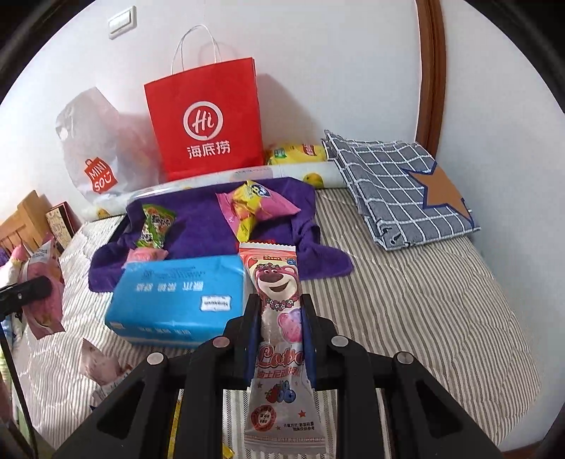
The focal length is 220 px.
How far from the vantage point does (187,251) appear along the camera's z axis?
12.04 inches

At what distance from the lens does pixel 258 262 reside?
131 mm

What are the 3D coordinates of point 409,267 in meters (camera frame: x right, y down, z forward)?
(0.182, 0.033, 0.262)

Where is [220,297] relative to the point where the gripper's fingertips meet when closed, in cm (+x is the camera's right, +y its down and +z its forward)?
(-5.2, 1.0, 5.1)

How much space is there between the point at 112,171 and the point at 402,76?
2.469 ft

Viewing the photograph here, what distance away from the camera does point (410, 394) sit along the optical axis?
1.77 inches

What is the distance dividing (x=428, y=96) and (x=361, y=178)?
396mm

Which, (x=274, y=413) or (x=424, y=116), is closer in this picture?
(x=274, y=413)

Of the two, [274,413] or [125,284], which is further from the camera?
[125,284]

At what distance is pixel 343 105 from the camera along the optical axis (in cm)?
44.8

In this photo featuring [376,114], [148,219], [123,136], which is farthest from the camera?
[376,114]

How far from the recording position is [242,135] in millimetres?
389

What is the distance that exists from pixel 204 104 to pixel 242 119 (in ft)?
0.269

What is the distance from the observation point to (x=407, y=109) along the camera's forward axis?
0.440 meters

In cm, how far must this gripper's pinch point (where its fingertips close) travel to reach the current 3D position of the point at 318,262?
13.4

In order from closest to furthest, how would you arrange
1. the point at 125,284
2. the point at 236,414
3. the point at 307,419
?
the point at 307,419, the point at 236,414, the point at 125,284

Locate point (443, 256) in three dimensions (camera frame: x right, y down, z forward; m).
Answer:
(0.259, 0.019, 0.271)

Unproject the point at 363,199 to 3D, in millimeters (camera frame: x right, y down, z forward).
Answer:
(132, -70, 317)

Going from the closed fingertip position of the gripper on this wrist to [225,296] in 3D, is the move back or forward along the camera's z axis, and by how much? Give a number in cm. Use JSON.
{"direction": "forward", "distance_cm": 5.2}

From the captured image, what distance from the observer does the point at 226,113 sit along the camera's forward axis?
354 mm

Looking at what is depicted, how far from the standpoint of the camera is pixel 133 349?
0.188 m

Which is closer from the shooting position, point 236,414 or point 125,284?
point 236,414

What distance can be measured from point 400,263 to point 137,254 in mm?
373

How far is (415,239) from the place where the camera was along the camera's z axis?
0.272 meters

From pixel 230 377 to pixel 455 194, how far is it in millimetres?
496

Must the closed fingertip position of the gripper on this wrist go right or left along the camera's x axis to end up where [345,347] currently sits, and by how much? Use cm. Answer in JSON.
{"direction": "right", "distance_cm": 2.4}

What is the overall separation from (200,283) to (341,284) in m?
0.162
